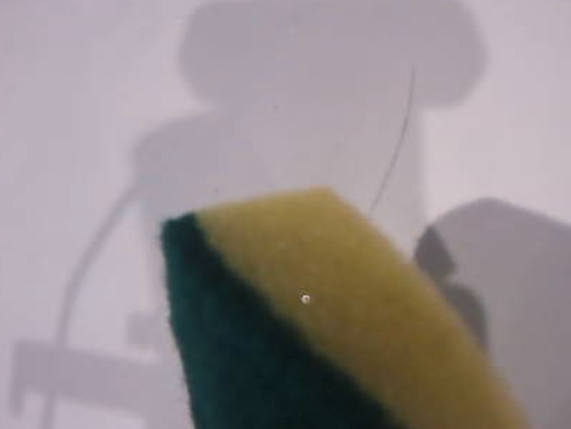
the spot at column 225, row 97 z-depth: 19 cm
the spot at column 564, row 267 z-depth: 14 cm
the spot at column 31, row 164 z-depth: 21 cm
